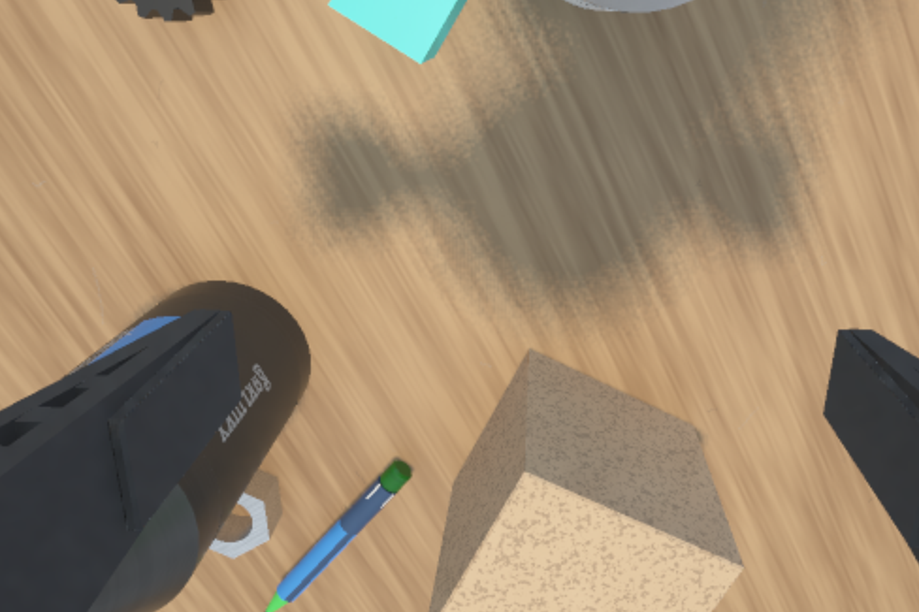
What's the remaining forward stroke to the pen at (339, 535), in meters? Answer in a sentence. The forward distance from the fingertips along the tool axis to the pen at (339, 535) is 0.147 m.
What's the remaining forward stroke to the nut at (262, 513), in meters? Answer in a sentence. The forward distance from the fingertips along the tool axis to the nut at (262, 513) is 0.140 m.
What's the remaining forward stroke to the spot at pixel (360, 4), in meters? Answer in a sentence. The forward distance from the fingertips along the tool axis to the spot at pixel (360, 4) is 0.128 m.
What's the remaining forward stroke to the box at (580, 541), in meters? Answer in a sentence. The forward distance from the fingertips along the tool axis to the box at (580, 541) is 0.072 m.
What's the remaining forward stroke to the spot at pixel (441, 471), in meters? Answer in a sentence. The forward distance from the fingertips along the tool axis to the spot at pixel (441, 471) is 0.158 m.
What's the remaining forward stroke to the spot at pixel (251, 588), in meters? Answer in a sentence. The forward distance from the fingertips along the tool axis to the spot at pixel (251, 588) is 0.156 m.
